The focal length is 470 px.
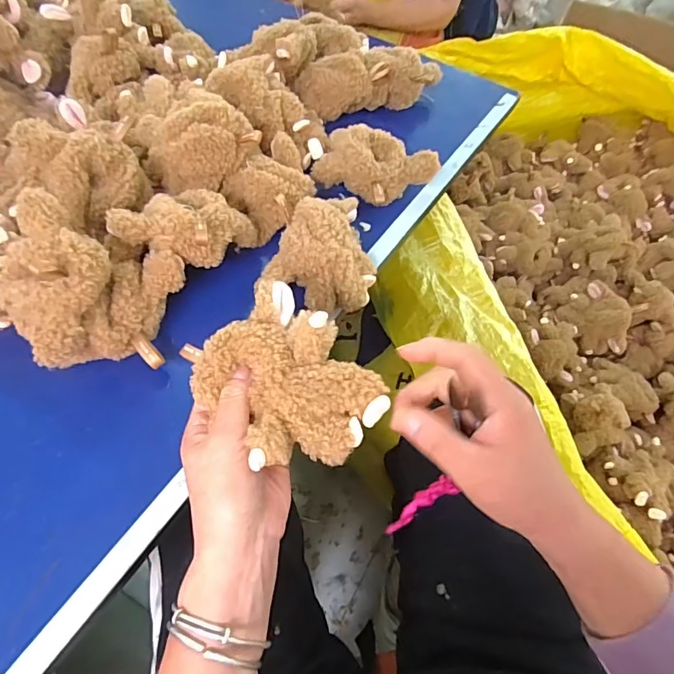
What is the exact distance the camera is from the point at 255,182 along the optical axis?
0.475m

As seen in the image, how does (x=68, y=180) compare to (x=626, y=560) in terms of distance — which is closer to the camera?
(x=626, y=560)

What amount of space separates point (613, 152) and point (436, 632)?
109.1 centimetres

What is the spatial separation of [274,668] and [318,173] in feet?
1.592

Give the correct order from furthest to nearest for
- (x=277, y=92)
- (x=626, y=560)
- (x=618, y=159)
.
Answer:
(x=618, y=159)
(x=277, y=92)
(x=626, y=560)

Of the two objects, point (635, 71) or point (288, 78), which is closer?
point (288, 78)

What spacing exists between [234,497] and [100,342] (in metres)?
0.190

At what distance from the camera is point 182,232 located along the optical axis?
402 mm

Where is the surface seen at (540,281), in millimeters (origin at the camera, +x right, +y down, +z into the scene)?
(422, -115, 972)

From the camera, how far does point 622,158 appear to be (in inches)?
42.34

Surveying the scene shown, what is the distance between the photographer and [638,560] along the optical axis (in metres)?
0.293

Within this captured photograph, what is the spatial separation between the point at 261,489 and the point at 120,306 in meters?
0.203

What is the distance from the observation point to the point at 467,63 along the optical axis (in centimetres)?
99.1

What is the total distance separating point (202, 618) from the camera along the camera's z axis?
27.6 centimetres

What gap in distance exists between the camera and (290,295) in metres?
0.353

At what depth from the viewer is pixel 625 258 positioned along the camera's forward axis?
0.916 m

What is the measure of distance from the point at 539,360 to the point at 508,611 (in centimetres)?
49.6

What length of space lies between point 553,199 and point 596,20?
0.694 meters

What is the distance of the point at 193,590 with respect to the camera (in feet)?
0.932

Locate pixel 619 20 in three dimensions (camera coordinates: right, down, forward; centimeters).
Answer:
(80.4, -89.9, 133.3)

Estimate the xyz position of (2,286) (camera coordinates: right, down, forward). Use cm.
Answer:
(-26.3, -4.0, 36.9)

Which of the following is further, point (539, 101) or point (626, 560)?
point (539, 101)

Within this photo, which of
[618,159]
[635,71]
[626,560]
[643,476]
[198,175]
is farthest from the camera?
[618,159]
